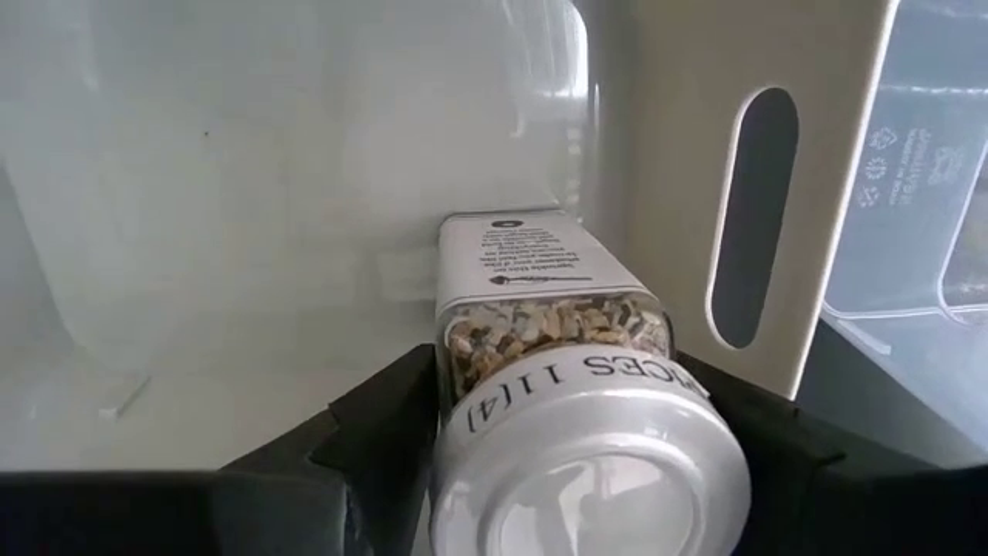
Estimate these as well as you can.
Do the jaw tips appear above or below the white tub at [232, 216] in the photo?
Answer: Below
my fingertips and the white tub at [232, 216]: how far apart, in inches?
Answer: 4.1 inches
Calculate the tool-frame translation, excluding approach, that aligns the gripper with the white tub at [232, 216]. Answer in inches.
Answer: 3.5 inches left and 0.8 inches up
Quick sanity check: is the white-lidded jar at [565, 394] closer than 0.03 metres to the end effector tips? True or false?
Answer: False
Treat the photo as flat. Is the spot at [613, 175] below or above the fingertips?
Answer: Above
